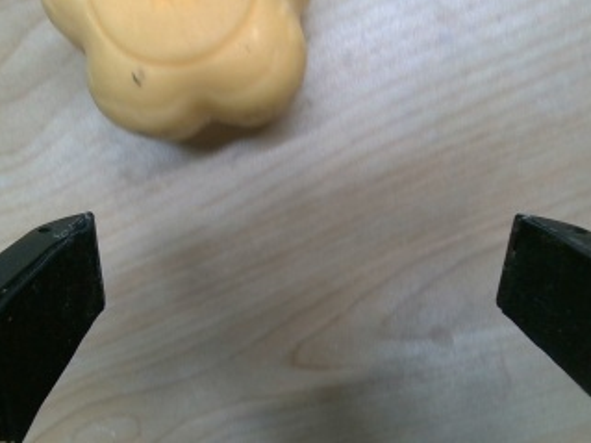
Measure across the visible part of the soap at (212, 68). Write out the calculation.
Real span: about 5.1 cm
Endpoints: (88, 68), (304, 68)
Span in pixels = 304 - 88 = 216 px
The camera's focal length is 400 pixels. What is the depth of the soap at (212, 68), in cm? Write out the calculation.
Depth = focal length * real span / span in pixels = 400 * 5.1 / 216 = 9.4 cm
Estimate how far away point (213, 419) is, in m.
0.129
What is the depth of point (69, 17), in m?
0.094
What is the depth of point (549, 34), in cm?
10.8
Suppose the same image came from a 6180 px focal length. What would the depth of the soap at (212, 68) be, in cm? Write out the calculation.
Depth = focal length * real span / span in pixels = 6180 * 5.1 / 216 = 145.9 cm
